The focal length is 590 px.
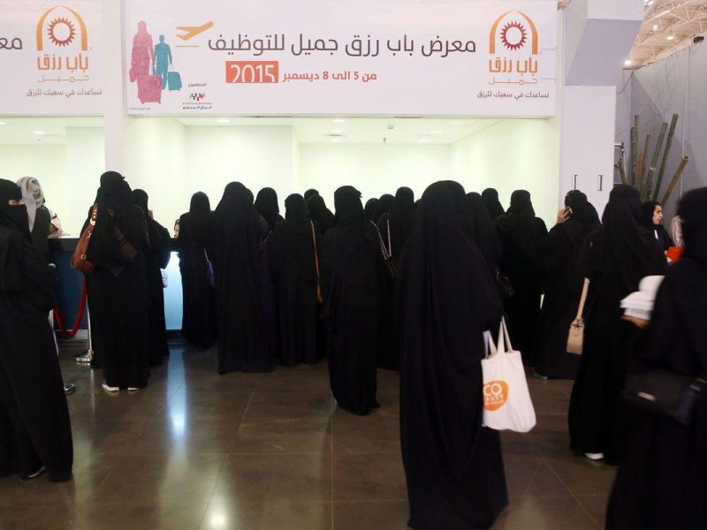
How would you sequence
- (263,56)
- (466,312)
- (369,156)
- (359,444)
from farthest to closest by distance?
(369,156), (263,56), (359,444), (466,312)

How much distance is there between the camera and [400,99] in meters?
6.33

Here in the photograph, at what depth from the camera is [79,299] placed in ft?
21.0

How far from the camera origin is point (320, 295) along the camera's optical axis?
5.48m

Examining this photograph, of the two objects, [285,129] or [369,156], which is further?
[369,156]

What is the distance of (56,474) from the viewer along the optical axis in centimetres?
320

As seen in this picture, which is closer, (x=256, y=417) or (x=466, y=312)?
(x=466, y=312)

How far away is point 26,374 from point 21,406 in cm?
17

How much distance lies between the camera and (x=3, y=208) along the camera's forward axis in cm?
307

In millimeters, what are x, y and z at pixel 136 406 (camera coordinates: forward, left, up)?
(4477, 1643, -1074)

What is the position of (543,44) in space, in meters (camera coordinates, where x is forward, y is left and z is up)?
(6.38, -2.04, 2.38)

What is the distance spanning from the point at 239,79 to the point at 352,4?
141 centimetres

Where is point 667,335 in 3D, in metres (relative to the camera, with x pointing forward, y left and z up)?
(1.82, -0.97, -0.22)

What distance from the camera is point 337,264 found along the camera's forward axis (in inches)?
169

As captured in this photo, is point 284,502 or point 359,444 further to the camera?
point 359,444

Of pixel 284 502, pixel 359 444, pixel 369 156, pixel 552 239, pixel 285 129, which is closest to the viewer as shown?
pixel 284 502

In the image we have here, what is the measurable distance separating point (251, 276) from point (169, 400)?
52.6 inches

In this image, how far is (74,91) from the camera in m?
6.26

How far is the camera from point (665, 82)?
33.1 feet

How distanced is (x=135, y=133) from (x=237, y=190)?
2179 mm

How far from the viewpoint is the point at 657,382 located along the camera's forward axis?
1823 mm

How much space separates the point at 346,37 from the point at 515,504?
4.93 m

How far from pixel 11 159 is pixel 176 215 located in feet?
17.7
